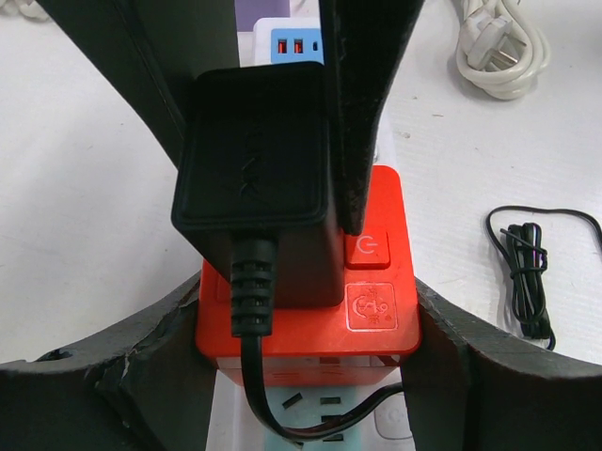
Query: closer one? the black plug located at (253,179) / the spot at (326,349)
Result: black plug located at (253,179)
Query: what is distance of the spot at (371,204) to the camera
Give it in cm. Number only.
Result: 12
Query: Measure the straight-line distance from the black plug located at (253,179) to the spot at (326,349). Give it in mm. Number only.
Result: 51
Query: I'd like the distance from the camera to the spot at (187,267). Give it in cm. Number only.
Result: 21
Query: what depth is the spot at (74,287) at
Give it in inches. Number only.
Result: 8
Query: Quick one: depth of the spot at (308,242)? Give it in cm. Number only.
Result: 8
